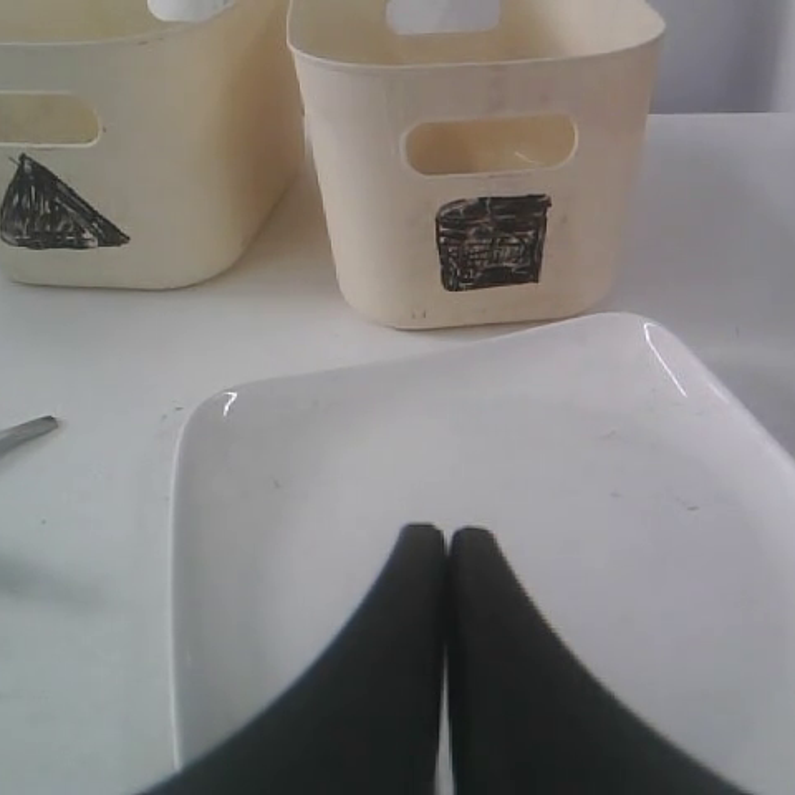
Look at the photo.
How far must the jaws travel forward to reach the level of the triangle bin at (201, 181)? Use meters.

Roughly 0.382 meters.

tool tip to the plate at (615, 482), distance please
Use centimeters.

Roughly 25.4 centimeters.

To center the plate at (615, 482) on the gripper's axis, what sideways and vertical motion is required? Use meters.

Right: 0.078 meters / down: 0.105 meters.

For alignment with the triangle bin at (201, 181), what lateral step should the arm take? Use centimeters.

Left: 13.7 centimeters.

